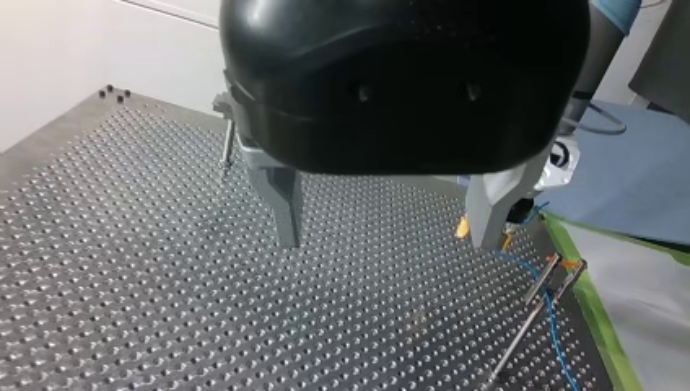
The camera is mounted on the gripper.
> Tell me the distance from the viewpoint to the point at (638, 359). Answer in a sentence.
The distance from the camera to the point at (638, 359) is 64.6 centimetres.
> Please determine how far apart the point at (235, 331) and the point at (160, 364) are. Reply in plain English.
Straight-line distance, the point at (235, 331) to the point at (160, 364): 7.7 centimetres.
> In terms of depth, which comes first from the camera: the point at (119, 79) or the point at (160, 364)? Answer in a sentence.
Out of the point at (119, 79) and the point at (160, 364), closest to the camera is the point at (160, 364).
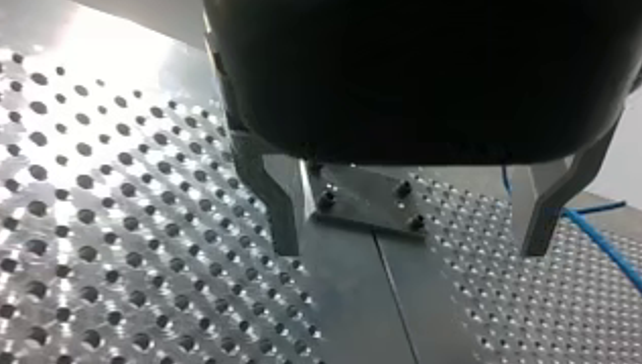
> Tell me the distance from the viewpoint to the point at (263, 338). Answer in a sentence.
The distance from the camera to the point at (263, 338) is 29.5 centimetres.
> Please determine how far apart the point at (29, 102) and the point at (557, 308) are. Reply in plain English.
Straight-line distance, the point at (29, 102) to the point at (557, 308): 39.5 centimetres.
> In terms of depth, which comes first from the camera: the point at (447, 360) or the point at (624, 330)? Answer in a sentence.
Out of the point at (447, 360) and the point at (624, 330), closest to the camera is the point at (447, 360).
